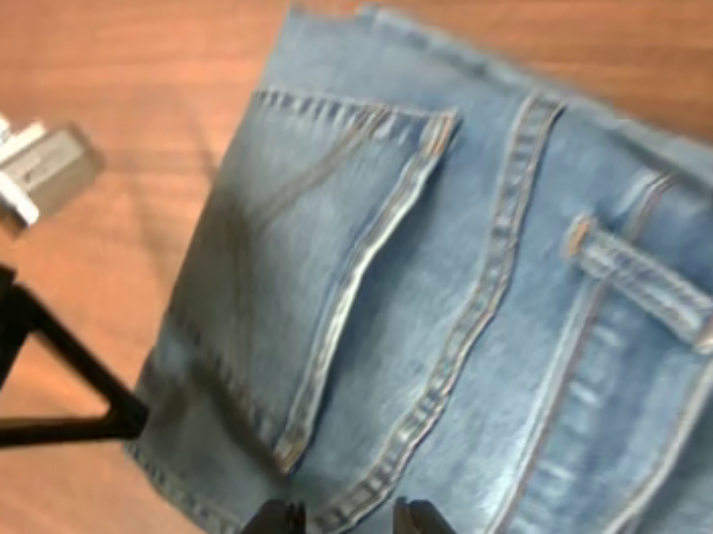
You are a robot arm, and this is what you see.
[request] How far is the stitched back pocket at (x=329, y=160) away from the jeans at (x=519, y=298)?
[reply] 10.8 cm.
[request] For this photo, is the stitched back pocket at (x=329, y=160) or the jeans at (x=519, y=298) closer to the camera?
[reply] The jeans.
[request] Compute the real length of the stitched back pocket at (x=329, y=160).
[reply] 14.2 cm.
